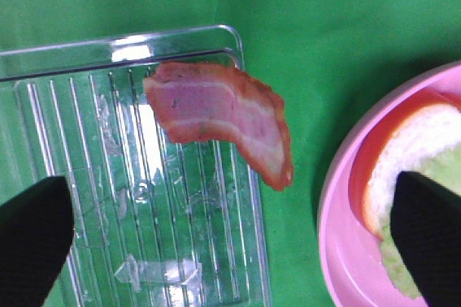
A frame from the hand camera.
### If a crop mistakenly cut the part of the plate at pixel <358, 283> out of the photo, which half was removed, left or right?
right

### Swinging the camera to the left, is the plate at pixel <358, 283> lost from view later or earlier than the middle of the current shot?
earlier

